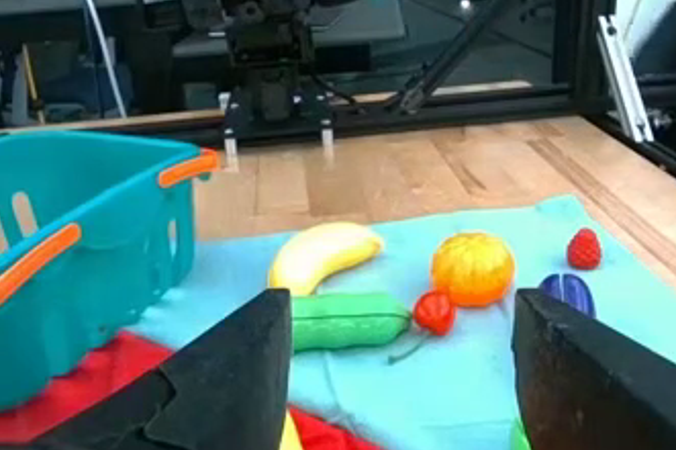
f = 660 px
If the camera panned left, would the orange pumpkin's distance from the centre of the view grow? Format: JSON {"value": "yes"}
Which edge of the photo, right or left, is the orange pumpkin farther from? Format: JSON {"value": "left"}
